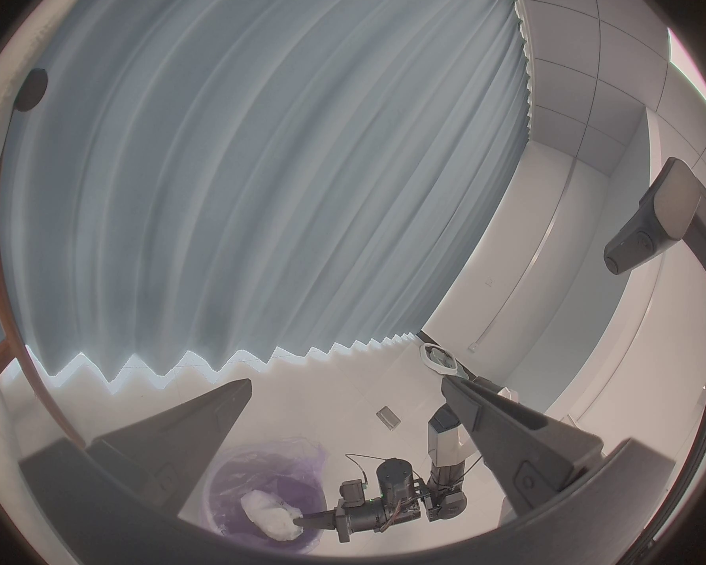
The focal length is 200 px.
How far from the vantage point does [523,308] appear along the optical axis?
1.715m

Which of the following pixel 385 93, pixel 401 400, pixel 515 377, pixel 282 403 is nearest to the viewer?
pixel 385 93

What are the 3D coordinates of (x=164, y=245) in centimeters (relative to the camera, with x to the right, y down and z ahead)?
(-42.2, -8.2, 35.2)

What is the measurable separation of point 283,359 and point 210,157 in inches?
34.65

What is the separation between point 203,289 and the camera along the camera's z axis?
519mm

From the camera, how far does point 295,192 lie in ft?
1.584

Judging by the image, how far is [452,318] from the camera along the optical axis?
2.102m

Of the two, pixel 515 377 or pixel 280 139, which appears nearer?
pixel 280 139

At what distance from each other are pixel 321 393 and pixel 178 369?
0.602m

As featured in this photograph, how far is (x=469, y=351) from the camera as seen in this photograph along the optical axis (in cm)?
196.1

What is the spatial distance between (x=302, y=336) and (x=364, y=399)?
45.9 centimetres

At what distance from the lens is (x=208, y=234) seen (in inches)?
17.50

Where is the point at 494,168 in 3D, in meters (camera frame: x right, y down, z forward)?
(1.122, -0.889, 1.303)

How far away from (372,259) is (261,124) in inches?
27.19

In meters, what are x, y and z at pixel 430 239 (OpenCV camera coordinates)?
(0.476, -0.265, 1.204)

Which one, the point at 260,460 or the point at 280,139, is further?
the point at 280,139

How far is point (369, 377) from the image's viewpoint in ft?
3.825

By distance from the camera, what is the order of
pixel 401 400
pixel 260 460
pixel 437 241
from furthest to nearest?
pixel 437 241 > pixel 401 400 > pixel 260 460

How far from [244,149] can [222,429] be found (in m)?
0.541

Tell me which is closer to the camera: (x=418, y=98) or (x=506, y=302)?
(x=418, y=98)

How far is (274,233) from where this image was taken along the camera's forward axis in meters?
0.503

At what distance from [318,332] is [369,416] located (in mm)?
475

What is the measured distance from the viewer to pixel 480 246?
2002mm
